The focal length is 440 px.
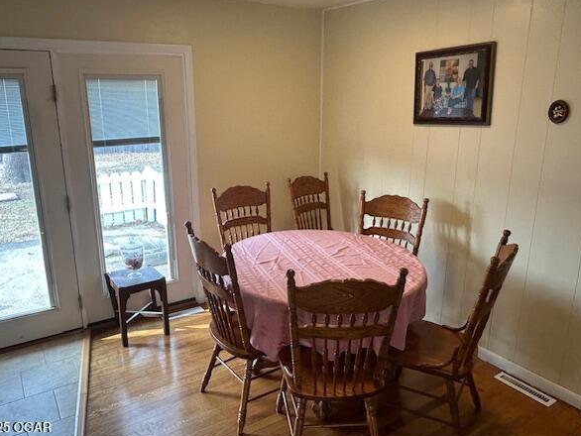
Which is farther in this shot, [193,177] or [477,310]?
[193,177]

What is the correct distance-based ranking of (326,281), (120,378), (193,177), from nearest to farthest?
(326,281) < (120,378) < (193,177)

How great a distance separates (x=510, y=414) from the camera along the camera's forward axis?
7.78 ft

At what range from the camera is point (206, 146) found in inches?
132

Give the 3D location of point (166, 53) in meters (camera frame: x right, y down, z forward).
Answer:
(-0.87, -1.16, 3.05)

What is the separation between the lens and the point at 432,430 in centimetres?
224

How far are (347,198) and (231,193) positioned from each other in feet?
3.53

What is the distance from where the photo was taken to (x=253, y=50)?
11.2 ft

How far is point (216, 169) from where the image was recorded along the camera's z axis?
3.44m

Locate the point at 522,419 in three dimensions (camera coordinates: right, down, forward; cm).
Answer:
(122, 106, 233)

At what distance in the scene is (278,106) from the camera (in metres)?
3.64

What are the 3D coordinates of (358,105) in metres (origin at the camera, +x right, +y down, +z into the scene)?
(0.54, -0.89, 3.48)

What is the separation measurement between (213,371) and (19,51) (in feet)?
7.41

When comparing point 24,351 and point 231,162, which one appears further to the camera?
point 231,162

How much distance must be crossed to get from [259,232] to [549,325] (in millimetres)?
2133

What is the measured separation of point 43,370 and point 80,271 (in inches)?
26.6

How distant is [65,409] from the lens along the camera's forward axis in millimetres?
2359

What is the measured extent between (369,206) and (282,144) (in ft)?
3.33

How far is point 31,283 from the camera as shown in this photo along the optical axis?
2.92 meters

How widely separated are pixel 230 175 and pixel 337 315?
2030mm

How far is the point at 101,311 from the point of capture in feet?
10.6

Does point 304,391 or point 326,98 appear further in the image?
point 326,98

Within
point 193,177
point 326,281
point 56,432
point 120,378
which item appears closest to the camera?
point 326,281
